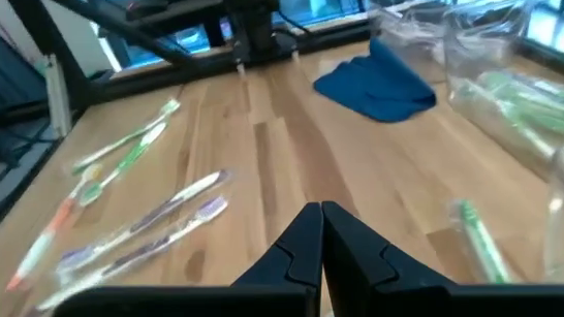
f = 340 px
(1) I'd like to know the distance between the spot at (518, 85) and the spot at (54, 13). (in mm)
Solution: Approximately 701 millimetres.
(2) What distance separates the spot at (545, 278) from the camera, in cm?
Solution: 22.4 centimetres, roughly.
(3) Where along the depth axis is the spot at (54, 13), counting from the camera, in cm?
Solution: Depth: 56.1 centimetres.
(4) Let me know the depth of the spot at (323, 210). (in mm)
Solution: 96 millimetres or so.
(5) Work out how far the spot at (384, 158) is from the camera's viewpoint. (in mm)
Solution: 360 millimetres.
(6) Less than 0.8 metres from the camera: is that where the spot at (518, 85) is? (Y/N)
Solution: Y
